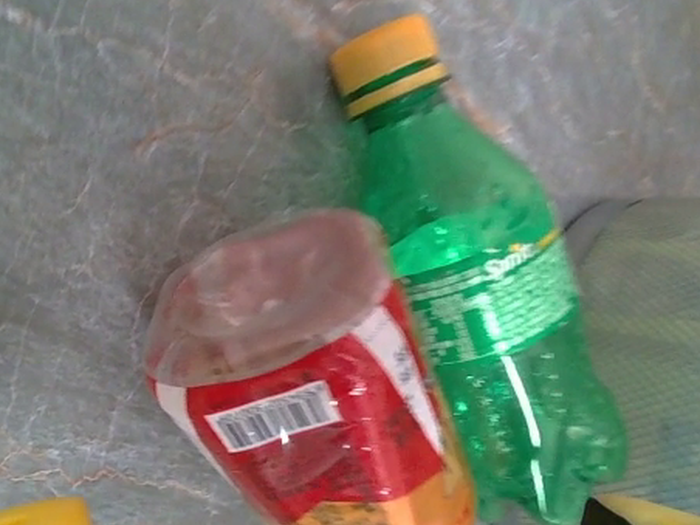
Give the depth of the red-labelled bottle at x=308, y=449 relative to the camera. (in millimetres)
Somewhere near 126 millimetres.
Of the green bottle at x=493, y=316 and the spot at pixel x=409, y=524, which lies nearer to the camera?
The nearer one is the spot at pixel x=409, y=524.
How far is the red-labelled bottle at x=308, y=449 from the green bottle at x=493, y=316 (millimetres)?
My estimate is 69 millimetres.
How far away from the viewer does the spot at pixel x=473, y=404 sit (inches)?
I'd say 7.1 inches.
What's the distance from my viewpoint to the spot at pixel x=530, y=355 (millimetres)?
174 millimetres from the camera.
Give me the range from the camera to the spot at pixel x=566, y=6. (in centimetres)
That's 27.4 centimetres.
